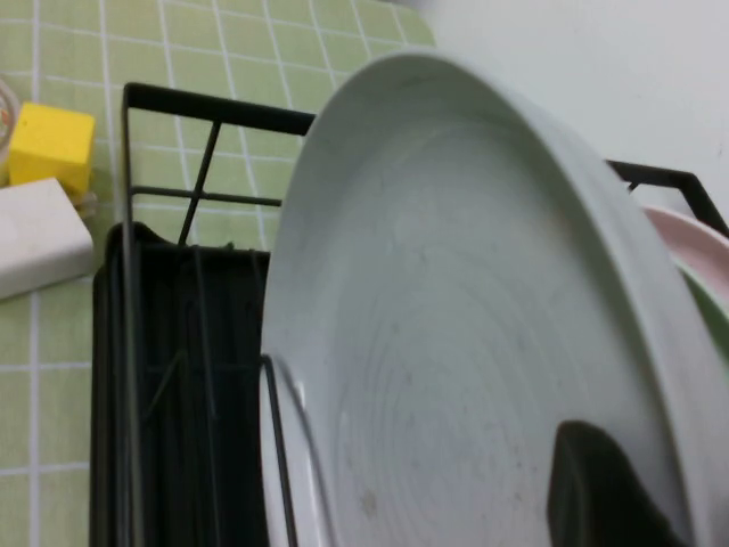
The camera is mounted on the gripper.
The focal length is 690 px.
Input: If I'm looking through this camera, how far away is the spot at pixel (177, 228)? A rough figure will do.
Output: About 16 in
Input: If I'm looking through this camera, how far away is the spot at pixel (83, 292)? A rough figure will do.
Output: About 14 in
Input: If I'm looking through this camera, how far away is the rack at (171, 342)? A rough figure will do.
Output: About 13 in
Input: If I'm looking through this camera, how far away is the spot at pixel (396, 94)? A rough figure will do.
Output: About 8 in
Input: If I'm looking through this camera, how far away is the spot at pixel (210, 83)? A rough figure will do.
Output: About 19 in
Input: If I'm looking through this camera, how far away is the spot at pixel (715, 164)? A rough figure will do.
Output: About 16 in
